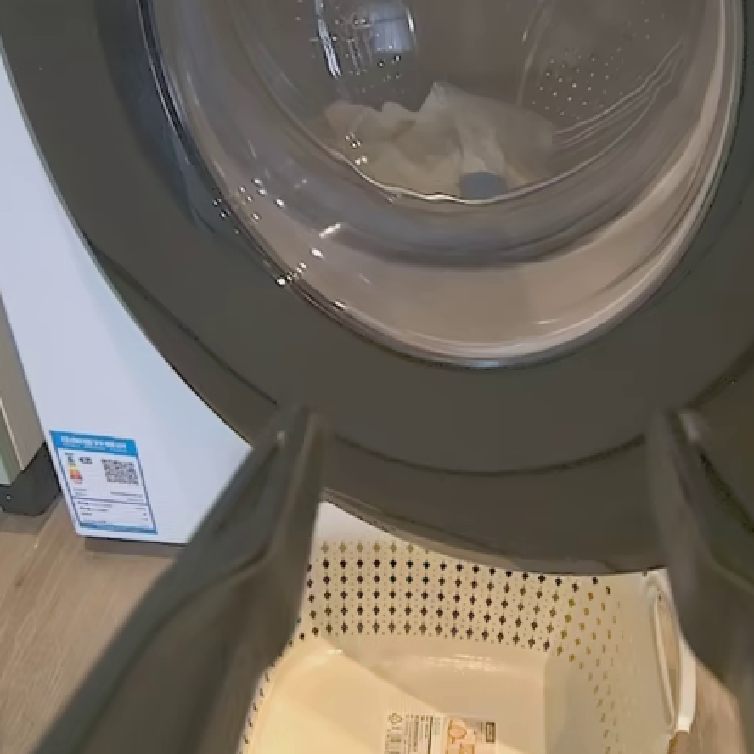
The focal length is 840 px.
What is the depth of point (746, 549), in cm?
7.6
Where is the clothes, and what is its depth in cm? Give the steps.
Location: (445, 145)
Opposite edges: (329, 127), (548, 155)
Size in pixels = √((548 − 329)² + (155 − 127)²) = 221 px
True size ≈ 13.1 cm
Distance = focal length × true size / size in pixels = 840 × 13.1 / 221 = 49.8 cm
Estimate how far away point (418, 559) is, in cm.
63.0
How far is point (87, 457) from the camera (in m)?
0.650
